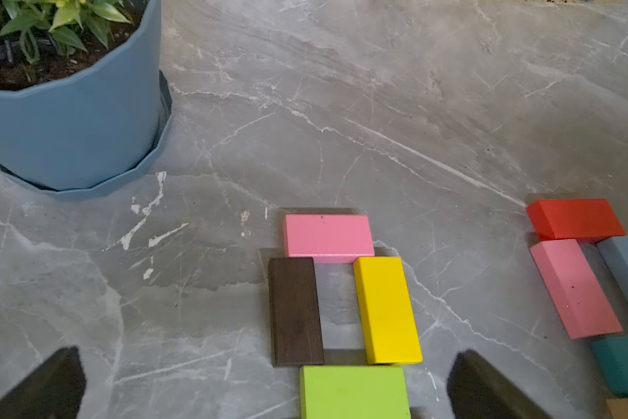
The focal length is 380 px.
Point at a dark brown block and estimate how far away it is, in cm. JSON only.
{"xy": [291, 273], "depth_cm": 24.5}
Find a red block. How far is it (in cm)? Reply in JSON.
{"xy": [565, 219], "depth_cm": 28.7}
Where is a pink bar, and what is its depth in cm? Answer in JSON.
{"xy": [584, 309], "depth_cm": 25.4}
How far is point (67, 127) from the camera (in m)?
0.188
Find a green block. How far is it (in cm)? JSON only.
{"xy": [351, 398], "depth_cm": 21.2}
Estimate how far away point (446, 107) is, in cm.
35.4
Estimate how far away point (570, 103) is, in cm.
37.4
